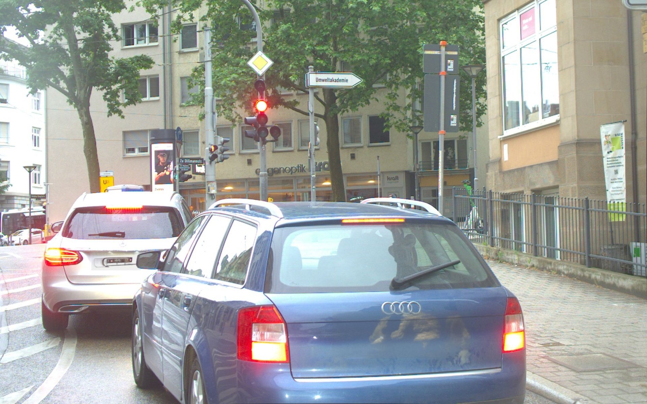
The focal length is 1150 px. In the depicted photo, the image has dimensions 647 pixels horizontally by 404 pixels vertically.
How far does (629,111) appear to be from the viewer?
713 inches

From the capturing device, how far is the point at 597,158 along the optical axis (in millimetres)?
17888

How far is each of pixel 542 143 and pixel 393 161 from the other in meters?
37.7

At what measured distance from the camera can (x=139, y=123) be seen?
64.2m

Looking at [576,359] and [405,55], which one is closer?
[576,359]

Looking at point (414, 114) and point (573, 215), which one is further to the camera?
point (414, 114)

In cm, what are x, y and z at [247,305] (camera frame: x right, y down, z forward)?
(-37, 53, 572)

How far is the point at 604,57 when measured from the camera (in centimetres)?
1811

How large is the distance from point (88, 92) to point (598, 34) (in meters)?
38.4

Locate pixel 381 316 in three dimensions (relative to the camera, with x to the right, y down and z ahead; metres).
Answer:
(0.29, 0.57, 5.56)

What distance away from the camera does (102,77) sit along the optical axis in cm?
5318

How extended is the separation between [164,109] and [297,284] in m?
58.9

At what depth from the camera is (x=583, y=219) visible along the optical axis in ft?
59.3

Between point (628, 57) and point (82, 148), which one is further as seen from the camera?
point (82, 148)

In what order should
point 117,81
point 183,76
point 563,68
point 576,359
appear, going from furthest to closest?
point 183,76, point 117,81, point 563,68, point 576,359

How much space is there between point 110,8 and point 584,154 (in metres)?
41.6

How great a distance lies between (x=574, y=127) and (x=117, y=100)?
49.1 metres

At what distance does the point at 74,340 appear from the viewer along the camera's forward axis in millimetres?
11502

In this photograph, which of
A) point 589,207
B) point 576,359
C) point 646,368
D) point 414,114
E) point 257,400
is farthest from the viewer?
point 414,114

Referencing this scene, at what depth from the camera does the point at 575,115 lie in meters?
18.5

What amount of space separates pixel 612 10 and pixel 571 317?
7.29m

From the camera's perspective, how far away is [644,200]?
59.1ft

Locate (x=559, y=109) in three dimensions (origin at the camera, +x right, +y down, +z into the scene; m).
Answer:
(3.97, -1.47, 19.29)
